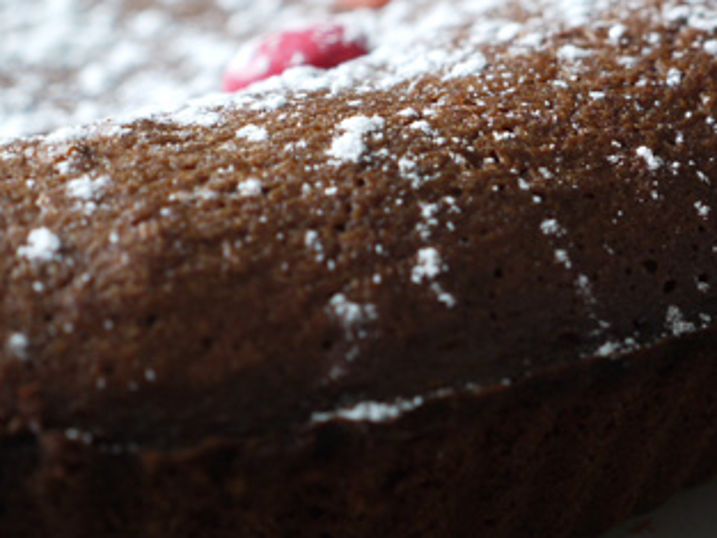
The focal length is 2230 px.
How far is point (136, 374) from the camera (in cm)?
18.1
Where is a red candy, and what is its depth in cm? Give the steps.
Location: (294, 53)
Edges: (225, 72), (358, 37)
Size in the image = √((358 − 225)² + (72 − 37)²) = 138 px
Actual size ≈ 1.4 cm
Distance from the camera = focal length × actual size ÷ size in the image = 2230 × 1.4 ÷ 138 = 22.6 cm
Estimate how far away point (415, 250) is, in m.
0.189
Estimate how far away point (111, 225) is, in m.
0.187
